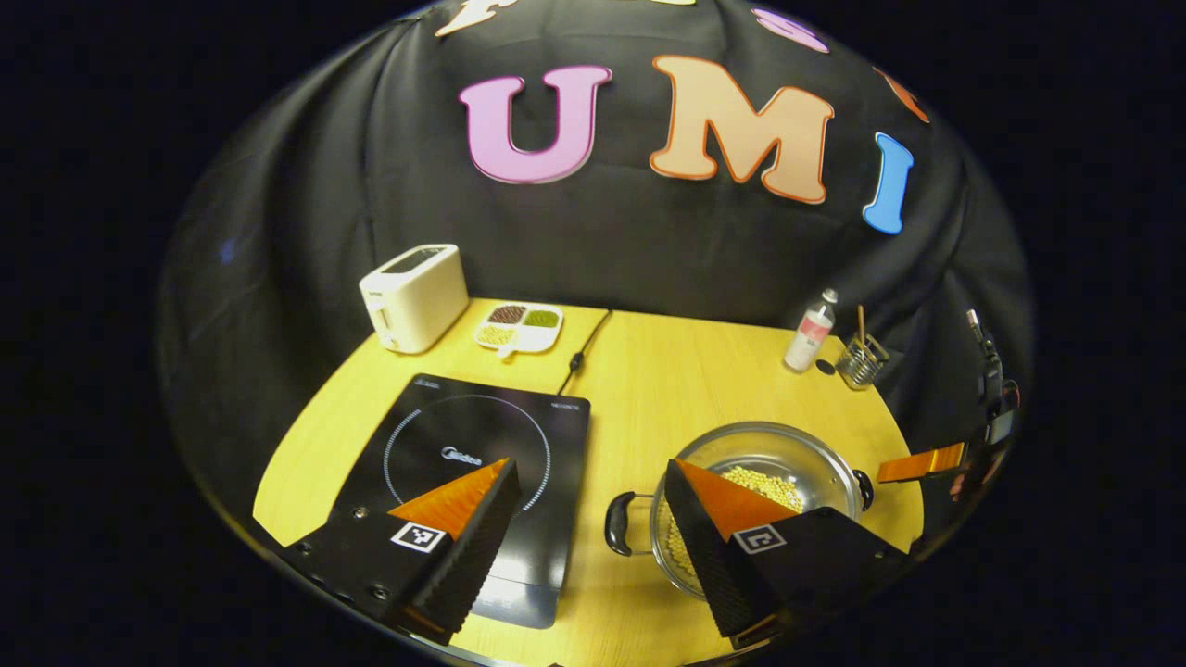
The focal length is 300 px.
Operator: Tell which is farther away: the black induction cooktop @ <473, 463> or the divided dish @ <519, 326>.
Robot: The divided dish.
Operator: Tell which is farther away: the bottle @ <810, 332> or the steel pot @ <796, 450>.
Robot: The bottle.
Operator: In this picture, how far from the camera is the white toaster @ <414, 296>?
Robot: 43.0 centimeters.
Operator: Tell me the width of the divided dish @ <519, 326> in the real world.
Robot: 15.9 centimeters.
